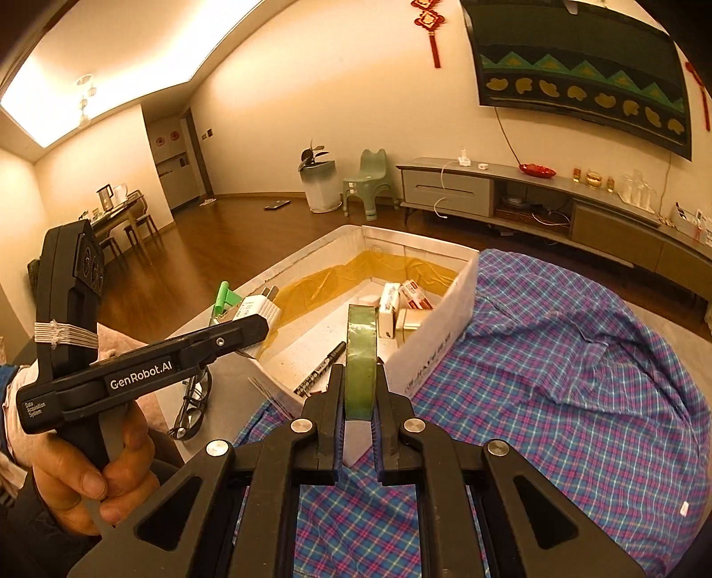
What depth does the camera see point 233,165 at? Give it in metres.

~3.60 m

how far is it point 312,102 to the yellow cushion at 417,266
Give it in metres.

not in view

Give a pixel on the green tape roll, and its distance along the optical axis in metres.

362,356, 0.09 m

Does point 228,160 fall at a range of less than 2 m from the camera? Write 1 for yes and 0 for no.

0

